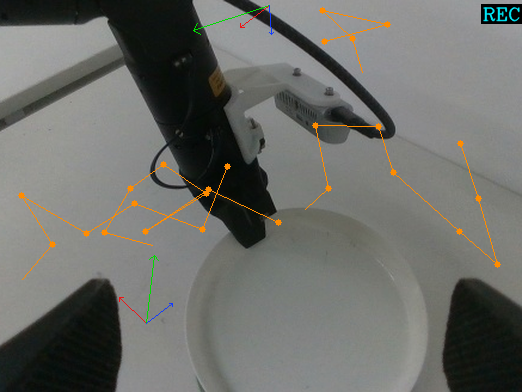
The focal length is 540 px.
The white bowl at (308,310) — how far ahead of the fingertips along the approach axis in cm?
33.0
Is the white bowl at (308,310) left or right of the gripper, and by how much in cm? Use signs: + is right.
4.2
